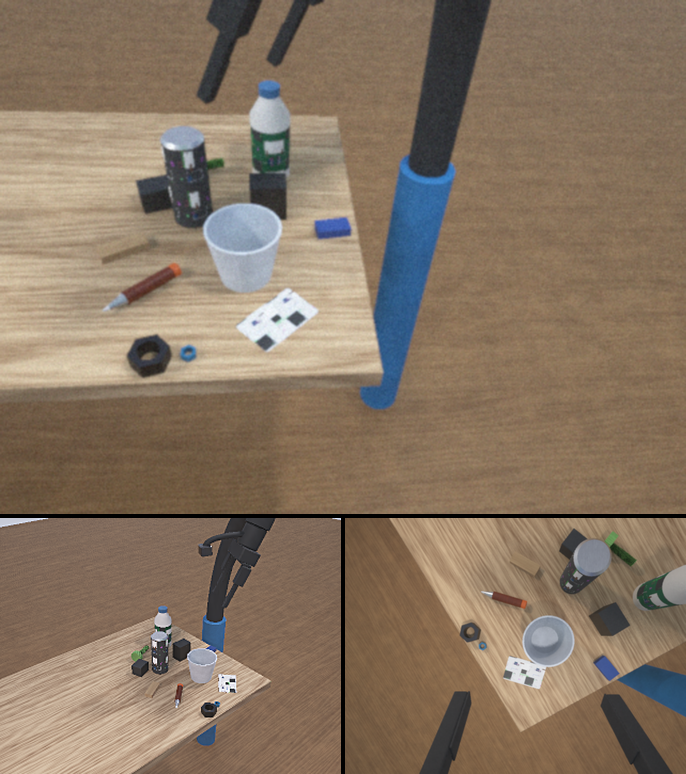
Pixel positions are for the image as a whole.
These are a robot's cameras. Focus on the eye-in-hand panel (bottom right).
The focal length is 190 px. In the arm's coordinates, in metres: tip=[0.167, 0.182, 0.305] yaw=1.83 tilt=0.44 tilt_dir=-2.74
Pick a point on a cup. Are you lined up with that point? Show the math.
Cup: pixel (548, 641)
Going straight down, the gripper lands at: (532, 658)
Gap right in the image ~ 0.035 m
Gap up in the image ~ 0.028 m
Image right, in the arm's axes = (cos(yaw), sin(yaw)) = (cos(1.83), sin(1.83)) = (-0.256, 0.967)
Image up, in the arm's axes = (-sin(yaw), cos(yaw)) = (-0.967, -0.256)
Move = gap right * image right + gap up * image up = 0.035 * (-0.256, 0.967) + 0.028 * (-0.967, -0.256) = (-0.036, 0.027) m
New position = tip + move = (0.167, 0.182) + (-0.036, 0.027) = (0.131, 0.209) m
Length of the move = sqrt((-0.036)**2 + 0.027**2) = 0.045 m
Lined up (within 0.02 m)? 0.045 >= 0.02, so no
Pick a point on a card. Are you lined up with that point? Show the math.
Card: pixel (524, 672)
Going straight down, the gripper lands at: (532, 658)
Gap right in the image ~ -0.015 m
Gap up in the image ~ -0.042 m
Image right, in the arm's axes = (cos(yaw), sin(yaw)) = (cos(1.83), sin(1.83)) = (-0.256, 0.967)
Image up, in the arm's axes = (-sin(yaw), cos(yaw)) = (-0.967, -0.256)
Move = gap right * image right + gap up * image up = -0.015 * (-0.256, 0.967) + (-0.042) * (-0.967, -0.256) = (0.044, -0.004) m
New position = tip + move = (0.167, 0.182) + (0.044, -0.004) = (0.211, 0.178) m
Length of the move = sqrt(0.044**2 + (-0.004)**2) = 0.044 m
Lined up (within 0.02 m)? 0.044 >= 0.02, so no
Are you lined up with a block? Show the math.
Block: pixel (609, 620)
Going straight down, the gripper lands at: (532, 658)
Gap right in the image ~ 0.140 m
Gap up in the image ~ 0.071 m
Image right, in the arm's axes = (cos(yaw), sin(yaw)) = (cos(1.83), sin(1.83)) = (-0.256, 0.967)
Image up, in the arm's axes = (-sin(yaw), cos(yaw)) = (-0.967, -0.256)
Move = gap right * image right + gap up * image up = 0.140 * (-0.256, 0.967) + 0.071 * (-0.967, -0.256) = (-0.104, 0.117) m
New position = tip + move = (0.167, 0.182) + (-0.104, 0.117) = (0.063, 0.299) m
Length of the move = sqrt((-0.104)**2 + 0.117**2) = 0.157 m
Lined up (within 0.02 m)? 0.157 >= 0.02, so no
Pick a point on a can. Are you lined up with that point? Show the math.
Can: pixel (585, 565)
Going straight down, the gripper lands at: (532, 658)
Gap right in the image ~ 0.072 m
Gap up in the image ~ 0.141 m
Image right, in the arm's axes = (cos(yaw), sin(yaw)) = (cos(1.83), sin(1.83)) = (-0.256, 0.967)
Image up, in the arm's axes = (-sin(yaw), cos(yaw)) = (-0.967, -0.256)
Move = gap right * image right + gap up * image up = 0.072 * (-0.256, 0.967) + 0.141 * (-0.967, -0.256) = (-0.155, 0.034) m
New position = tip + move = (0.167, 0.182) + (-0.155, 0.034) = (0.012, 0.216) m
Length of the move = sqrt((-0.155)**2 + 0.034**2) = 0.159 m
Lined up (within 0.02 m)? 0.159 >= 0.02, so no
